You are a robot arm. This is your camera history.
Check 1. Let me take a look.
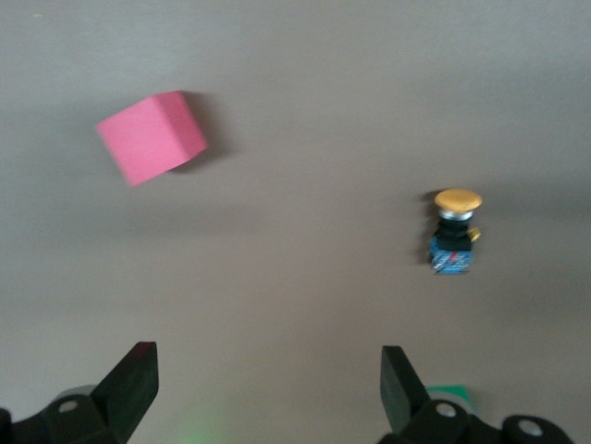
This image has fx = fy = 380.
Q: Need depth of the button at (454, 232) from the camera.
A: Approx. 14.2 inches
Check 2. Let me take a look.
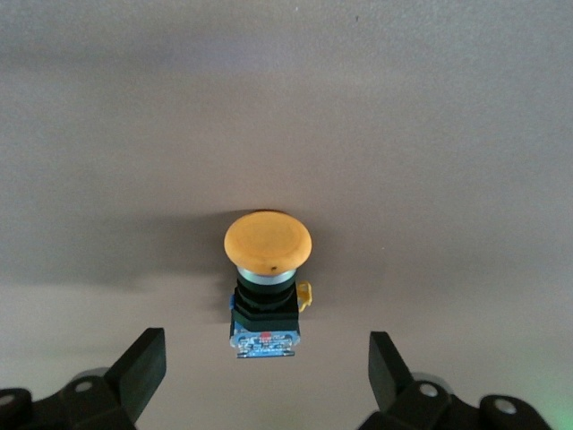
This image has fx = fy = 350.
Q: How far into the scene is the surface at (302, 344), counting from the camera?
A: Approx. 8.9 inches
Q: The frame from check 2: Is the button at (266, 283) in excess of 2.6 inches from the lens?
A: Yep
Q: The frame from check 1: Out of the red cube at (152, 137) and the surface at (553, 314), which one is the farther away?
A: The surface at (553, 314)
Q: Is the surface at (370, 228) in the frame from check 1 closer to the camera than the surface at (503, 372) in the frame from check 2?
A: Nope
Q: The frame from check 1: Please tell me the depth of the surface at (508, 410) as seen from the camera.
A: Approx. 18.6 inches
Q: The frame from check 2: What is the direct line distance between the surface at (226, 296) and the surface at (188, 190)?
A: Approx. 2.8 inches
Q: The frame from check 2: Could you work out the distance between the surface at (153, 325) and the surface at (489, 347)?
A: Approx. 9.0 inches
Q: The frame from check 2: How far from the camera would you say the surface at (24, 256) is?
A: Approx. 6.7 inches
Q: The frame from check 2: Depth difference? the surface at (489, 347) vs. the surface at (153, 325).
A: Approx. 1.6 inches
